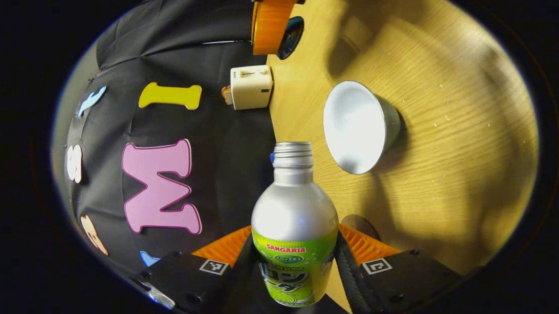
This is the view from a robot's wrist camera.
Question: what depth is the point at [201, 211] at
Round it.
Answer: Roughly 45cm.

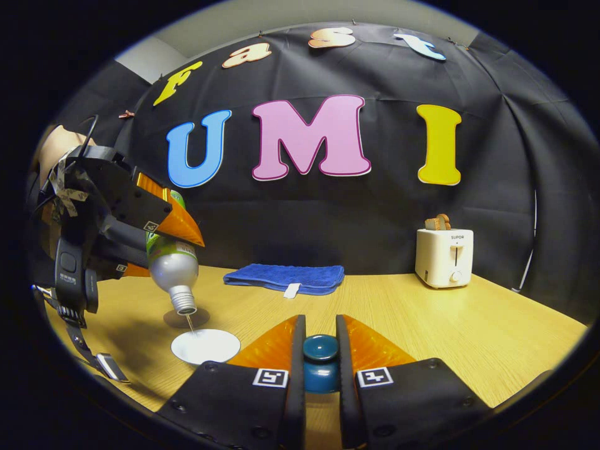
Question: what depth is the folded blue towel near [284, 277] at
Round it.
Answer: Roughly 62cm.

